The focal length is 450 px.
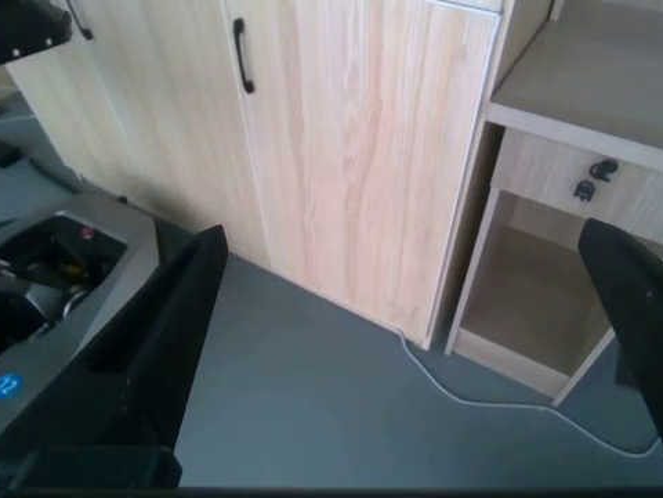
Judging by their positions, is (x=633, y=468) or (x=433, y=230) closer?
(x=433, y=230)

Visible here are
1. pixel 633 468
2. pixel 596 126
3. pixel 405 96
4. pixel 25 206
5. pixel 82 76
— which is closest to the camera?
pixel 596 126

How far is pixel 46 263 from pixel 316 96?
784 millimetres

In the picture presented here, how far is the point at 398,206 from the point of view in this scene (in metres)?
0.812

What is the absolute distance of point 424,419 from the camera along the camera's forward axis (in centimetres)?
99.7

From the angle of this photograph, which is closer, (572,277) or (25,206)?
(572,277)

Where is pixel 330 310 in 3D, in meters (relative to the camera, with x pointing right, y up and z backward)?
(-0.003, -0.158, -1.177)

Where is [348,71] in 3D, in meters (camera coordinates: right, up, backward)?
(0.025, 0.264, -0.686)

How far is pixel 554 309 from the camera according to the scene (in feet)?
3.389

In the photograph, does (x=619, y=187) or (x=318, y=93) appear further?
(x=318, y=93)

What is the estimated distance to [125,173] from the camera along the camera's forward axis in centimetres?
124.6

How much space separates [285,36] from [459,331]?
0.694m

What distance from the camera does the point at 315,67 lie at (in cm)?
71.2

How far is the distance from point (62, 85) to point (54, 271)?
1.439 feet

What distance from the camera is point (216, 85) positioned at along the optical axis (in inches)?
33.46

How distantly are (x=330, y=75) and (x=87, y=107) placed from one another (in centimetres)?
71.5

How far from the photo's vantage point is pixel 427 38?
594 millimetres

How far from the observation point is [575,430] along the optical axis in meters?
0.974

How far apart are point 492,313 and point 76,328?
0.863 meters

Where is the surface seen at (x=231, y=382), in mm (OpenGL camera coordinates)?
(-230, -306, -1063)

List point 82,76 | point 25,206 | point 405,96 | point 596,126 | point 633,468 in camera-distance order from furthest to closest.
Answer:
point 25,206
point 82,76
point 633,468
point 405,96
point 596,126

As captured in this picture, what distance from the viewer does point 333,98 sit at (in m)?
0.732

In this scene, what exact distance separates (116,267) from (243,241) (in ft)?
0.946
